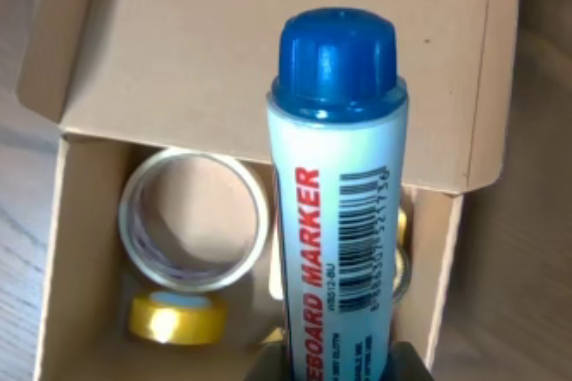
- Disregarding distance from the camera, which is smaller: the small yellow tape roll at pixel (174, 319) or the blue cap at pixel (340, 83)?
- the blue cap
- Moving the small yellow tape roll horizontally to reach the blue cap at pixel (340, 83): right or left?
- right
- Does sliding the small yellow tape roll across to the blue cap at pixel (340, 83) bring it closer to the camera or take it farther from the camera?
- closer
